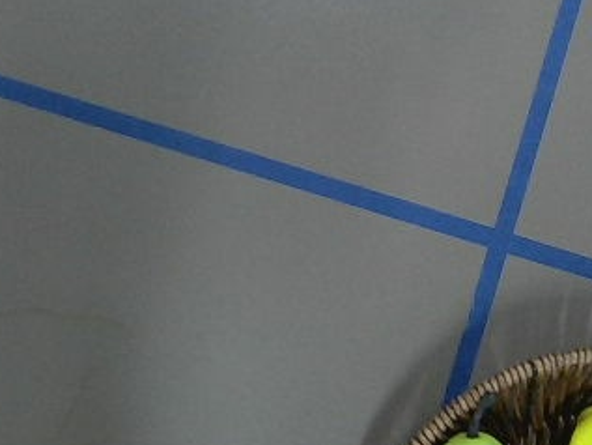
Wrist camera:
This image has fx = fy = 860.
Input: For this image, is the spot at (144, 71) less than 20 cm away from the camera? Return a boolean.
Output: False
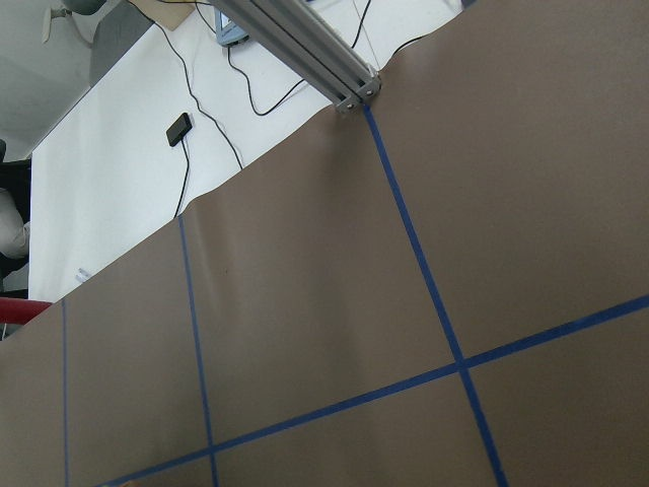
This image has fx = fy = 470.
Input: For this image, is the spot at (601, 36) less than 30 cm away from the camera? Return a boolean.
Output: False
